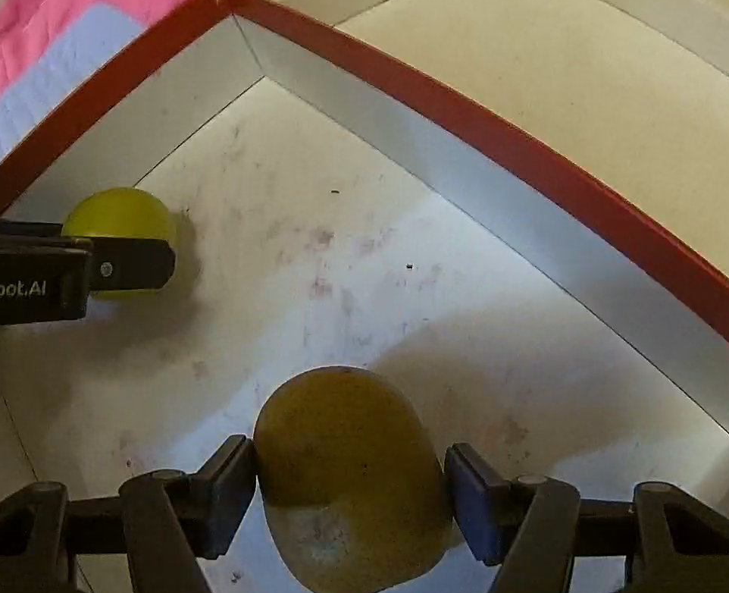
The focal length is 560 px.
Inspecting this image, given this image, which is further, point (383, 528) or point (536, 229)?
point (536, 229)

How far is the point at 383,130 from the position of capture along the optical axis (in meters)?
0.222

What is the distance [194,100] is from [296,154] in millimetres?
66

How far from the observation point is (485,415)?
0.184m

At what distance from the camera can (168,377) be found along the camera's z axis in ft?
0.718

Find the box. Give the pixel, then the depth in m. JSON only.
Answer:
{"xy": [502, 142], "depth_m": 0.160}

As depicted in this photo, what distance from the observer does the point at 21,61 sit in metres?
0.371

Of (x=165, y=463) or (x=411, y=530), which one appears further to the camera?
(x=165, y=463)

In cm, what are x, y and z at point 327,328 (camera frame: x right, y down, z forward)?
(-1.4, 1.2, 21.2)

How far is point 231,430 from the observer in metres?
0.203

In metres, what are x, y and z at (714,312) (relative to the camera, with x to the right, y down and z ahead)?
(0.090, 0.004, 0.127)

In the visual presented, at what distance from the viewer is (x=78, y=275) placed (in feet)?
0.469

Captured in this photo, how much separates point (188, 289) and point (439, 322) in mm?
108

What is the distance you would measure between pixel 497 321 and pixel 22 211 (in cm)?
22.2

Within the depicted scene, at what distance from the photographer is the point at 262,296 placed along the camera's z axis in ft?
0.742

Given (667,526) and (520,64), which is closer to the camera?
(667,526)

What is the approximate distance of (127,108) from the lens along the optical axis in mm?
247

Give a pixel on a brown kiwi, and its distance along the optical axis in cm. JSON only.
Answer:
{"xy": [350, 483], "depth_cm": 12.0}

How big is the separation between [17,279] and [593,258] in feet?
0.533
